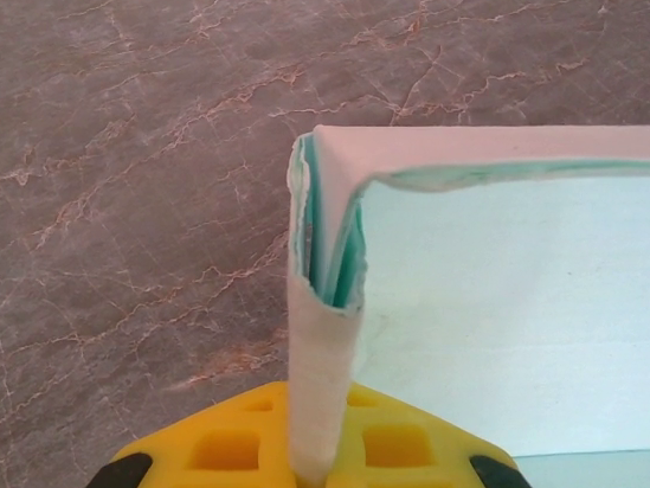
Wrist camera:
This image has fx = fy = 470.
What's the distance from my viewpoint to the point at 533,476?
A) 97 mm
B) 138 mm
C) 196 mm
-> B) 138 mm
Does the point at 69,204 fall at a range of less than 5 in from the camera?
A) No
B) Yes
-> A) No
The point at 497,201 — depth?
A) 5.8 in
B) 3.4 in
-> B) 3.4 in
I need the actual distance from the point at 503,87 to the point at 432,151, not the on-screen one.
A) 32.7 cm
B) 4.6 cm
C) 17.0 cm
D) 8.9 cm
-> C) 17.0 cm
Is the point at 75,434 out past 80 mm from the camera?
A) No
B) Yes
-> B) Yes
